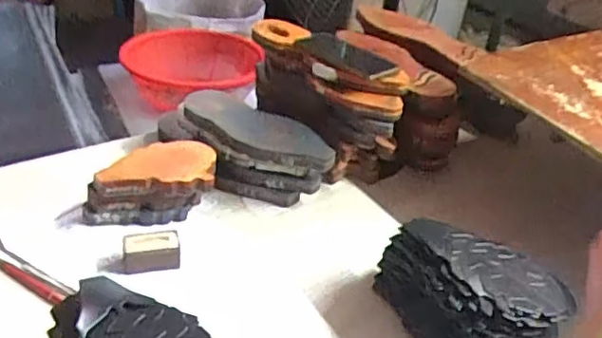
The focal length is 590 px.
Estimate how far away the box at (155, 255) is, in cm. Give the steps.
Endpoints: (122, 255), (180, 249)
Actual size ≈ 7.0 cm
Size in the image = √((180 - 122)² + (255 - 249)²) = 58 px
Depth = focal length × actual size / size in the image = 590 × 7.0 / 58 = 71.2 cm
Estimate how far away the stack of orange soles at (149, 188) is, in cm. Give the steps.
Endpoints: (89, 184), (214, 184)
Actual size ≈ 17.0 cm
Size in the image = 214 - 89 = 125 px
Depth = focal length × actual size / size in the image = 590 × 17.0 / 125 = 80.2 cm
